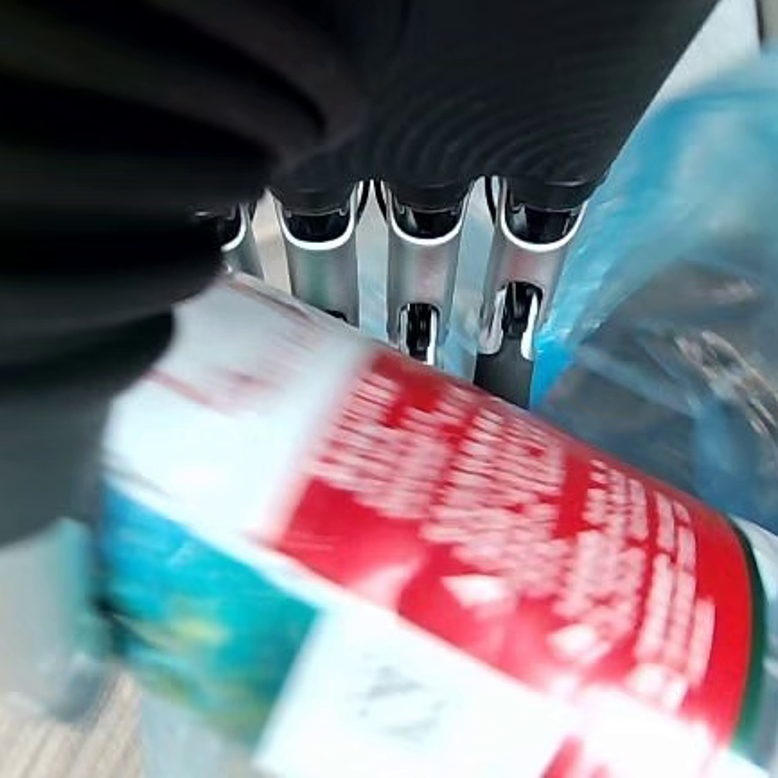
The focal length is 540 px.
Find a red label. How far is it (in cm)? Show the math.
Location: (563, 566)
Opposite edges: (306, 478), (740, 698)
Span in pixels = sqrt((740 - 306)**2 + (698 - 478)**2) = 487 px
Real span ~ 6.5 cm
Depth = focal length * real span / span in pixels = 540 * 6.5 / 487 = 7.2 cm
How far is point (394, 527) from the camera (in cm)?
7.3
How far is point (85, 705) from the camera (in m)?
0.09
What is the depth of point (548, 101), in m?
0.07
